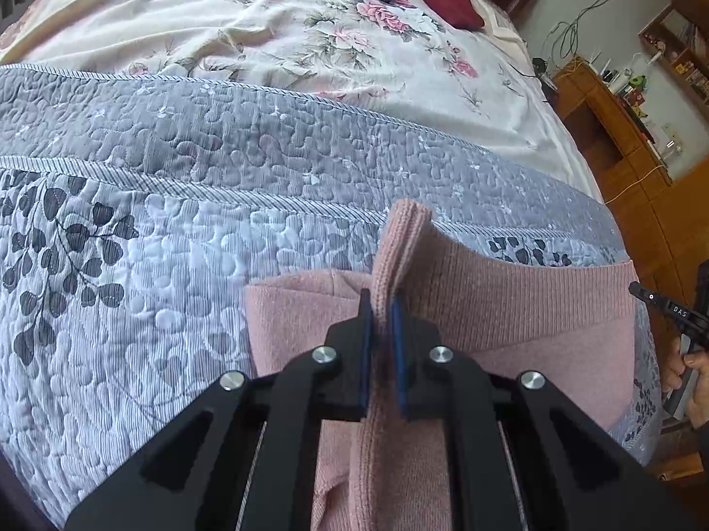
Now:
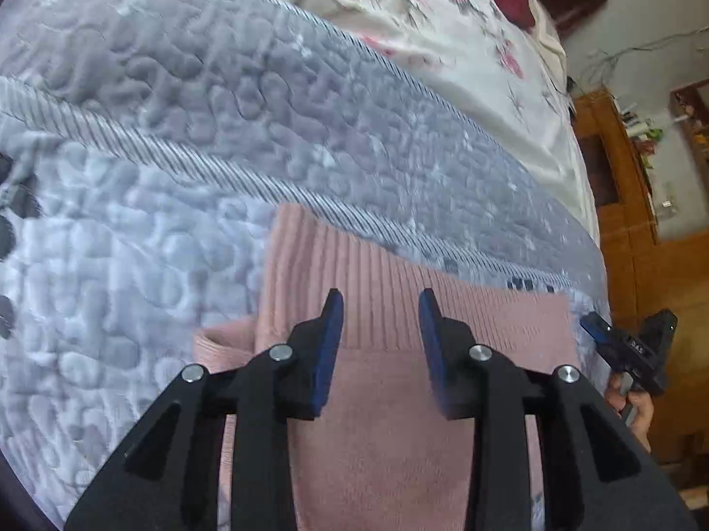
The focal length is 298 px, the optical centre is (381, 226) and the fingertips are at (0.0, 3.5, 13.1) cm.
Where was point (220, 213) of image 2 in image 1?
[252, 220]
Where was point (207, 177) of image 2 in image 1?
[240, 202]
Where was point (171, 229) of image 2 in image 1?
[223, 232]
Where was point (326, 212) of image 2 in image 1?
[319, 210]
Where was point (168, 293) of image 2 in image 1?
[226, 267]
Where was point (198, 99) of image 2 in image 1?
[223, 159]
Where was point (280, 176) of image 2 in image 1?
[284, 194]
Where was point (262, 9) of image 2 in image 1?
[247, 95]
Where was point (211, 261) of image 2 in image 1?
[251, 247]
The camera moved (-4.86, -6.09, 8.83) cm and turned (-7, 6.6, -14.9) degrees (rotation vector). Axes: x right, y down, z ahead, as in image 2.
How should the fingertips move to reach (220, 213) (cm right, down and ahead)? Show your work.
Same point in image 1: (252, 220)
Lens distortion: large, but it has little effect on this depth
With the camera's turn undone = (252, 220) rotated by (7, -6.6, 14.9) degrees = (218, 142)
Shift in y = 142 − 213 = -71 px
Pixels from centre = 142 − 226 = -84 px
Depth = (focal length × move down − pixels from centre × move ahead) / shift = (298 × (-6.09) − (-84) × 8.83) / (-71) = (-1814.82 − (-741.72)) / (-71) = -1073.1 / (-71) = 15.1 cm
Right of the camera ≈ -9.1 cm
Down from the camera ≈ -0.8 cm
Offset = (right, down, depth) − fingertips = (-9.1, -0.8, 15.1) − (0.0, 3.5, 13.1) = (-9.1, -4.3, 2.0) cm
Between the fingers? no
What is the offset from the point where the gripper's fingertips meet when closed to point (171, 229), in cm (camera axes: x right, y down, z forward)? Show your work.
Same point in image 1: (223, 232)
Lens distortion: too large to triangulate
Depth by eye ≈ 12.1 cm
Right of the camera ≈ -10.5 cm
Down from the camera ≈ 0.1 cm
Offset = (right, down, depth) − fingertips = (-10.5, 0.1, 12.1) − (0.0, 3.5, 13.1) = (-10.5, -3.4, -1.0) cm
Between the fingers? no
